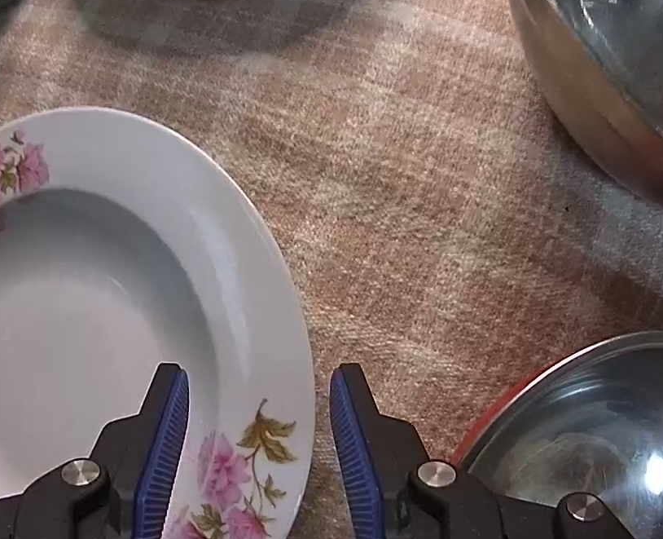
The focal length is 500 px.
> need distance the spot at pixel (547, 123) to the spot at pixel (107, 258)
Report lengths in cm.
16.9 centimetres
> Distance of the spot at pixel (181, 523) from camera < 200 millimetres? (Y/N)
Y
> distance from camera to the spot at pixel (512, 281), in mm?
161 millimetres
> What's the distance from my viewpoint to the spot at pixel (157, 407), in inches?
3.7 inches
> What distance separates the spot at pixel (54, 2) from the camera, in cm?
20.3 centimetres
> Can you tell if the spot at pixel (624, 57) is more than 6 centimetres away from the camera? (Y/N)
Y
